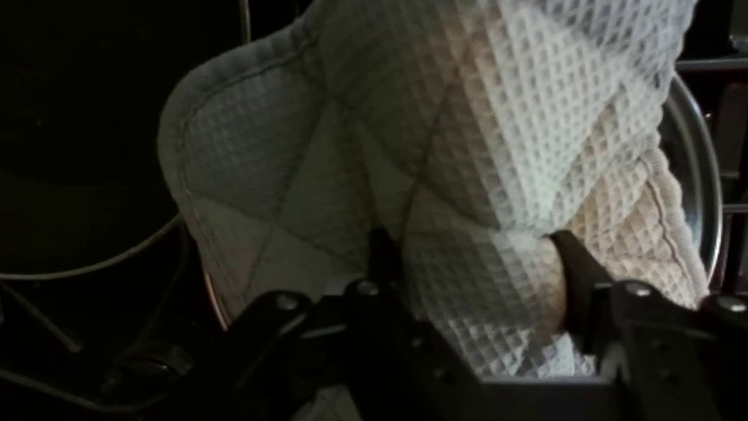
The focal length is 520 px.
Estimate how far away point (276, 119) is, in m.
0.153
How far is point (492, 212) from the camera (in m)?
0.132
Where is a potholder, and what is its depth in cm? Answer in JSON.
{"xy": [339, 185], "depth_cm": 15.3}
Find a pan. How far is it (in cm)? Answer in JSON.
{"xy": [54, 136], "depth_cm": 24.1}
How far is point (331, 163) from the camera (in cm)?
15.2
